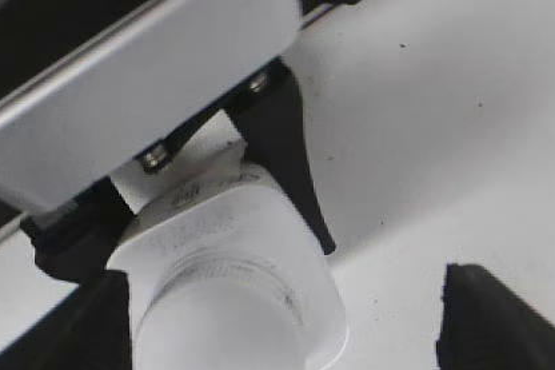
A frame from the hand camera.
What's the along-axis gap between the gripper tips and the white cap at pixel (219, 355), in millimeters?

17 mm

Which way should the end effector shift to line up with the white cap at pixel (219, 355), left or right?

left

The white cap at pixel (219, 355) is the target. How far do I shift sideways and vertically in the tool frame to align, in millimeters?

left: 15 mm; down: 22 mm

